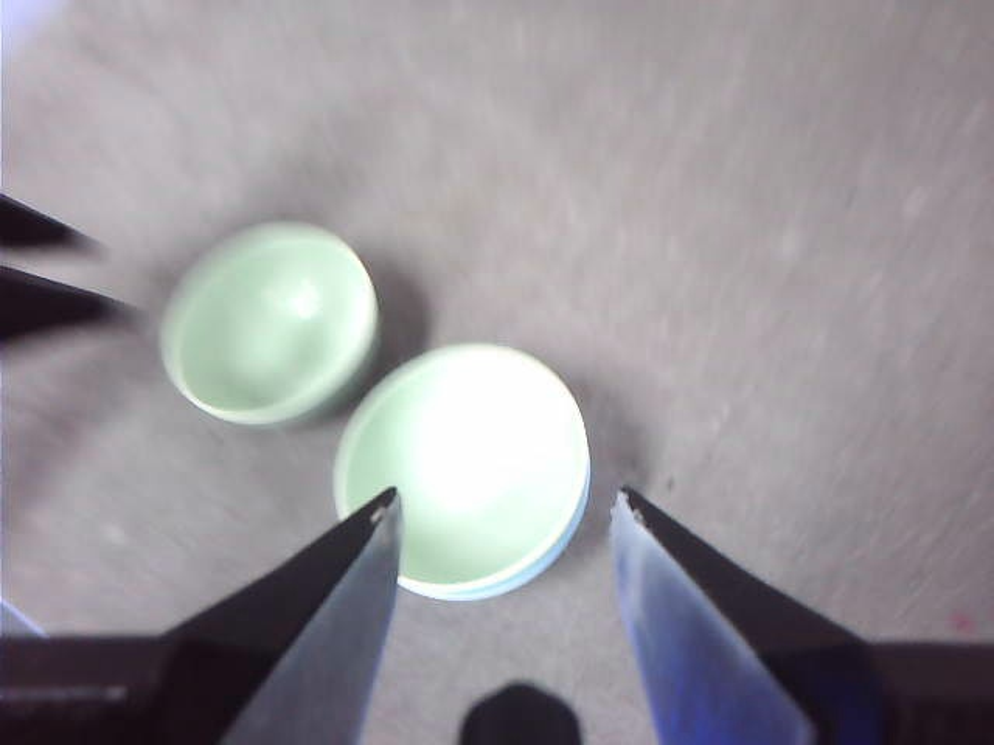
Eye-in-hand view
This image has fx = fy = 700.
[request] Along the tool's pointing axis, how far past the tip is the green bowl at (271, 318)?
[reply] 35.4 cm
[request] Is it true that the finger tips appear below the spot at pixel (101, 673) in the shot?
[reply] no
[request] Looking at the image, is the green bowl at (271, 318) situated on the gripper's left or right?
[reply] left
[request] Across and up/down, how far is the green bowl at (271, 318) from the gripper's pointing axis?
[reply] left 16.5 cm, down 7.1 cm
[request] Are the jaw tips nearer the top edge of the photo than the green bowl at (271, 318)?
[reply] no
